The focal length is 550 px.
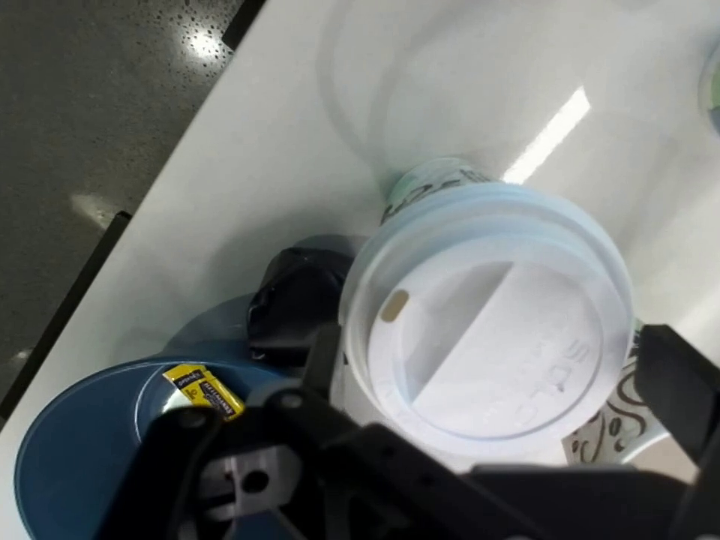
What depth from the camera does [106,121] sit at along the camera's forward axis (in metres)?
1.136

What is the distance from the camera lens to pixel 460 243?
0.143m

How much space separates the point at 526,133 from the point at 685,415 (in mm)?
158

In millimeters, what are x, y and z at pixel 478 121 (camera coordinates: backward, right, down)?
(-251, 55, -68)

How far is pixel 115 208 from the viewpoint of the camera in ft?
3.988

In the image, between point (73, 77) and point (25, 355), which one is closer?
point (73, 77)

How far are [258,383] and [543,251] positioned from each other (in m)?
0.204

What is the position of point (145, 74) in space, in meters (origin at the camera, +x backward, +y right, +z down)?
(-1.095, -0.415, -0.379)

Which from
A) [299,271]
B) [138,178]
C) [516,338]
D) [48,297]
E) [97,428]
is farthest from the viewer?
[48,297]

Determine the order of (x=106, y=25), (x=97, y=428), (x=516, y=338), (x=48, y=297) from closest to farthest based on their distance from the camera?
1. (x=516, y=338)
2. (x=97, y=428)
3. (x=106, y=25)
4. (x=48, y=297)

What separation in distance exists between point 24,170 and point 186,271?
1.104 metres

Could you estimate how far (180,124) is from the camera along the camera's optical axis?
113.5 cm

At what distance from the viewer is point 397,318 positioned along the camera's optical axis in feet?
0.493

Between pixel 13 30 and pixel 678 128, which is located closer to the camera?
pixel 678 128

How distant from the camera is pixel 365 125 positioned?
9.99 inches

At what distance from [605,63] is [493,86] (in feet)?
0.165

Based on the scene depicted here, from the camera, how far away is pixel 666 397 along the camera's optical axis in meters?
0.139

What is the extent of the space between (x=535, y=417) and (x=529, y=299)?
4.1 centimetres

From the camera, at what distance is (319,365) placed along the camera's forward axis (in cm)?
13.2

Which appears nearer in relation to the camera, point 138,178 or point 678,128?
point 678,128

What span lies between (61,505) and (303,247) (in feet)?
0.580

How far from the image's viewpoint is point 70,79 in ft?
3.623

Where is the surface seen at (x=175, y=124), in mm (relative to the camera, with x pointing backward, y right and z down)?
(-1135, -372, -294)
